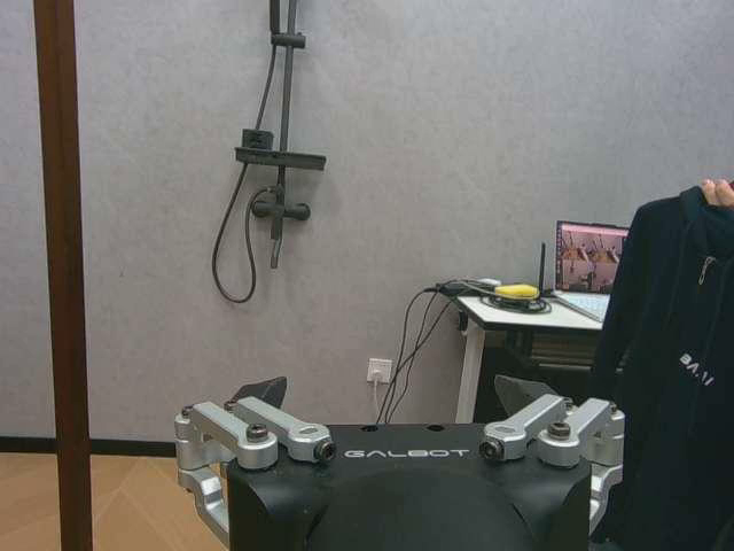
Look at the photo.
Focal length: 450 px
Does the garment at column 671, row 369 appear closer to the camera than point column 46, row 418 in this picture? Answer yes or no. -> Yes
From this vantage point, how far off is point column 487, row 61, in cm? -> Estimated at 149.7 centimeters.
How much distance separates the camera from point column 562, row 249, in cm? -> Roughly 143.7 centimeters.
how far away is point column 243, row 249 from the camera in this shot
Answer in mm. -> 1551 millimeters from the camera.
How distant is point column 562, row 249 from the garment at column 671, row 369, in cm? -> Straight line: 79.8 centimeters.
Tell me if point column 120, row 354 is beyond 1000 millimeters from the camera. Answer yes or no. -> Yes
